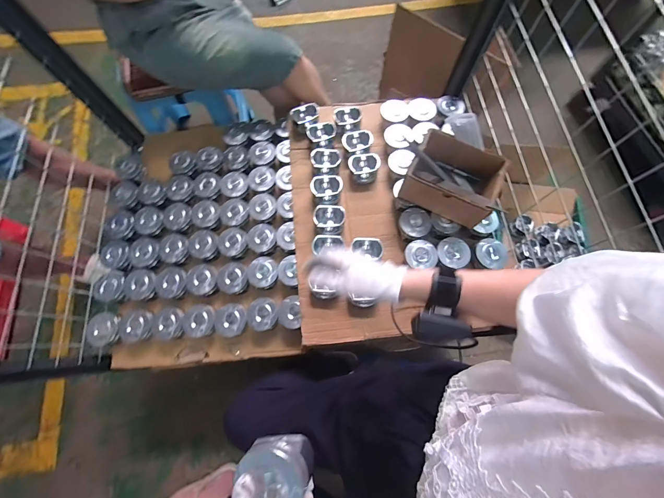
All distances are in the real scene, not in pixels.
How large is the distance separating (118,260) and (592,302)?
2.991 feet

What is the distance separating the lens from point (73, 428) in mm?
1006

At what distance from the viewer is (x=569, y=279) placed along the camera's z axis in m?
0.267

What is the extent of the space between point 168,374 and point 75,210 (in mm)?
620

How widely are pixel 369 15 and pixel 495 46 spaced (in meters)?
1.153

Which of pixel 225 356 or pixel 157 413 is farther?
pixel 157 413

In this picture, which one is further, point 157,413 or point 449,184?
point 157,413

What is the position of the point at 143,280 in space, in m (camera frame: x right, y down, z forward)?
(-0.465, 0.078, 0.724)

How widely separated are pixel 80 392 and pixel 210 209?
87.4cm

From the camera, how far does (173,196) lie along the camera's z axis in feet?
2.607

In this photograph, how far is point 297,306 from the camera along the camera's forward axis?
0.693 m

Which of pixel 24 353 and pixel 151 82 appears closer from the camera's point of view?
pixel 24 353

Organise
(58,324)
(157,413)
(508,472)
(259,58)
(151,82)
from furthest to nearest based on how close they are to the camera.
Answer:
(157,413) → (151,82) → (259,58) → (58,324) → (508,472)

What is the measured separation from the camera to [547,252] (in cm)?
102.8

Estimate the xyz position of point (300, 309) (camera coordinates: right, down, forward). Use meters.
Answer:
(-0.073, 0.141, 0.681)

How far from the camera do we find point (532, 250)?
40.71 inches

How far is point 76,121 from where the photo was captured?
130.9cm

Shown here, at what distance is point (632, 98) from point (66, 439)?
230.4 cm

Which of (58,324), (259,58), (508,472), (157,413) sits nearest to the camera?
(508,472)

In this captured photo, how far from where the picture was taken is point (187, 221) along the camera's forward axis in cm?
77.5

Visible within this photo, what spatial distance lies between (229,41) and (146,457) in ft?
4.084

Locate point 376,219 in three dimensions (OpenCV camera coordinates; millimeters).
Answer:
(114, -76, 750)

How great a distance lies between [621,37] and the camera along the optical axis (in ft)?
1.295
